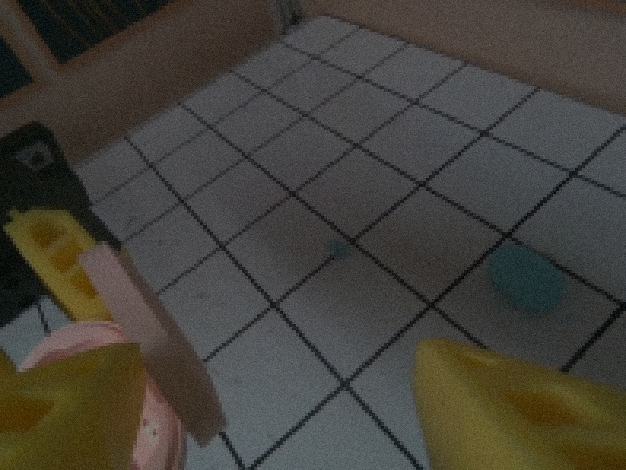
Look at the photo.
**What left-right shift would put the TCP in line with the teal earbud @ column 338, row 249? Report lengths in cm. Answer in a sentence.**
The side offset from the fingertips to the teal earbud @ column 338, row 249 works out to 6.5 cm to the right.

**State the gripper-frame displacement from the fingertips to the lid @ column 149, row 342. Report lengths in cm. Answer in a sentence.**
Expressed in the hand's own frame, the displacement to the lid @ column 149, row 342 is 2.8 cm to the left, 0.0 cm up and 0.6 cm forward.

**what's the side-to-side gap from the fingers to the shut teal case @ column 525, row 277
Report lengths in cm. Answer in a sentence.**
I need to move sideways to line up with the shut teal case @ column 525, row 277, and the move is 20.0 cm to the right.

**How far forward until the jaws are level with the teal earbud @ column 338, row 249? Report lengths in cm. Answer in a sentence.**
Moving straight along its axis, the tool tip reaches the level of the teal earbud @ column 338, row 249 after 31.1 cm.

